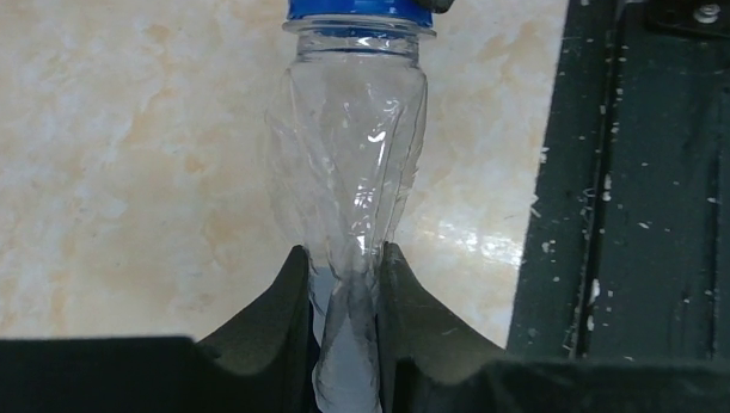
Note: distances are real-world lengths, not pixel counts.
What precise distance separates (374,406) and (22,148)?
0.329 meters

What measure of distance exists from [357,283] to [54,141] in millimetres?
305

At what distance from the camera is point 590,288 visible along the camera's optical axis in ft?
0.960

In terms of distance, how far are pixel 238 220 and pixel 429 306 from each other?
22.8 cm

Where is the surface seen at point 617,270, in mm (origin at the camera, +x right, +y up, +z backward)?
(140, -35, -292)

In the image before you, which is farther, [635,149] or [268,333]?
[635,149]

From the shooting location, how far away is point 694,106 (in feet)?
1.068

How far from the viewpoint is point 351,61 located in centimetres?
10.5

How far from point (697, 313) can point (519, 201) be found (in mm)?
109

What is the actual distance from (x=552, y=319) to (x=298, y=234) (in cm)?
21.8

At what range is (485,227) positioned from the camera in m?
0.306

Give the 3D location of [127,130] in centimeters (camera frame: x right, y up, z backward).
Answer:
(-15.8, 5.0, -33.4)

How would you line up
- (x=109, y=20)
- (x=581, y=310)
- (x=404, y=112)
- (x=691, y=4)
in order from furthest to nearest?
(x=109, y=20) > (x=691, y=4) > (x=581, y=310) > (x=404, y=112)

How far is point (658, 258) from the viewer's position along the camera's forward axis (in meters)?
0.294

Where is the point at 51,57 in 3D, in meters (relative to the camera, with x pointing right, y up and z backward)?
(-0.225, 0.107, -0.357)

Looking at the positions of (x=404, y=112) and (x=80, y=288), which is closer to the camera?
(x=404, y=112)

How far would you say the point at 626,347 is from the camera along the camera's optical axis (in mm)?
277

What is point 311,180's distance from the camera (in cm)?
11.5

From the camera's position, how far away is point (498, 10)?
362 mm

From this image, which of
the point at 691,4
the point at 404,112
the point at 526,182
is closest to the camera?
the point at 404,112

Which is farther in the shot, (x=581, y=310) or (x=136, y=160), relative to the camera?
(x=136, y=160)

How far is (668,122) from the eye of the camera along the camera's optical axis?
0.323m

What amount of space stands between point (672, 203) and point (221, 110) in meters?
0.283
